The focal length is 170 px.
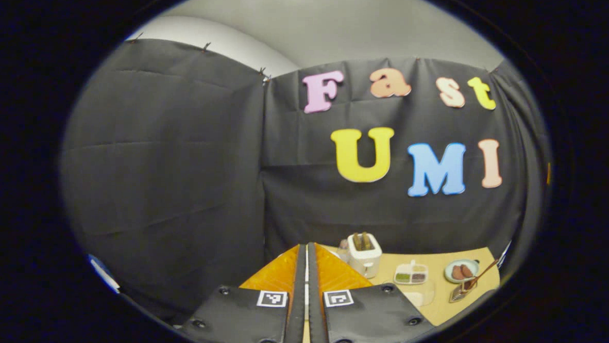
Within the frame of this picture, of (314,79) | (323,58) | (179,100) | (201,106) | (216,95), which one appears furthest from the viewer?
(323,58)

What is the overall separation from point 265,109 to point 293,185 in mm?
785

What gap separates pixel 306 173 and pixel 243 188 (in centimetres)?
43.3

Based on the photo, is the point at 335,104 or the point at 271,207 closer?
the point at 335,104

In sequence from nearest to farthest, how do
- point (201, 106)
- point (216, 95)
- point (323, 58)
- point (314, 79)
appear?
point (201, 106) < point (216, 95) < point (314, 79) < point (323, 58)

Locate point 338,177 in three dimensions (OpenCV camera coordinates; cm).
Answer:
(20.4, 4.2, 96.2)

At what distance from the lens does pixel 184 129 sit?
2.272 feet

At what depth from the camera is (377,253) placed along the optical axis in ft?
1.857

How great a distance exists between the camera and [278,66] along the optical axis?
7.596 ft

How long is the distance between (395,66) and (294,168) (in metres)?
1.082

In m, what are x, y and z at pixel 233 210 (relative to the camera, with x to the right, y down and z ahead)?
(-0.450, 0.281, 0.950)

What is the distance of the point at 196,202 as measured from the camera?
0.738m

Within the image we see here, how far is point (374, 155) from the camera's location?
2.887ft

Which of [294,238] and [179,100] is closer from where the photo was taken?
[179,100]

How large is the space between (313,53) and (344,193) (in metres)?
3.076

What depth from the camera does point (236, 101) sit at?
40.80 inches

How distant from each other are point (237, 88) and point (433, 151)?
1.404 metres

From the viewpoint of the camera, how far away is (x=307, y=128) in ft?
3.560

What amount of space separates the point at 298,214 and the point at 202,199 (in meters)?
0.625

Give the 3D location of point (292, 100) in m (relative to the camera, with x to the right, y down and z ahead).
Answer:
(-0.090, -0.622, 1.169)

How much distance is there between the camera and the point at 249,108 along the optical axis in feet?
3.760

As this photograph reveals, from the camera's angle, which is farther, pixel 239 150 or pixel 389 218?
pixel 239 150

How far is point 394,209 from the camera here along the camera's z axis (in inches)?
32.39
